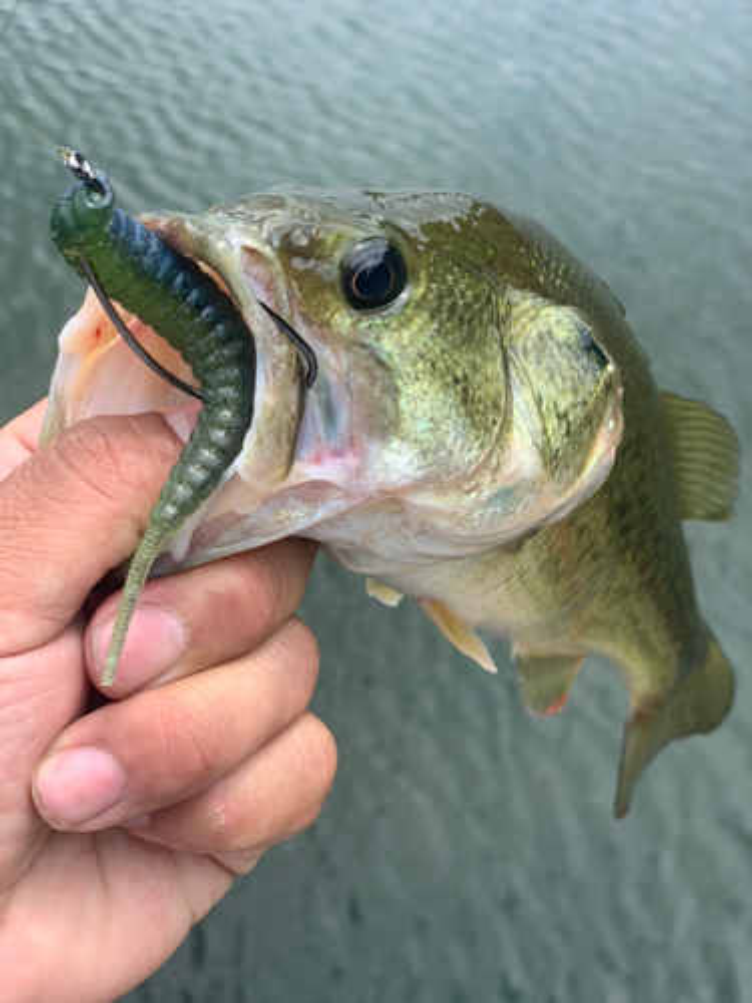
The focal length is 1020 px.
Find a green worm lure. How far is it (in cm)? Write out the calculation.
Location: (187, 331)
Edge pixels: (79, 155), (111, 685)
Size in pixels = √((111 − 79)² + (685 − 155)²) = 531 px
True size ≈ 9.2 cm
Distance = focal length × true size / size in pixels = 1020 × 9.2 / 531 = 17.7 cm
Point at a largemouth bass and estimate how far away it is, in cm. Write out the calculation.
Location: (452, 436)
Edge pixels: (145, 219), (728, 671)
Size in pixels = √((728 − 145)² + (671 − 219)²) = 738 px
True size ≈ 15.4 cm
Distance = focal length × true size / size in pixels = 1020 × 15.4 / 738 = 21.3 cm
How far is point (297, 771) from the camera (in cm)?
24.1
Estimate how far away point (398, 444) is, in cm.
19.6
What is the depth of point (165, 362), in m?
0.200
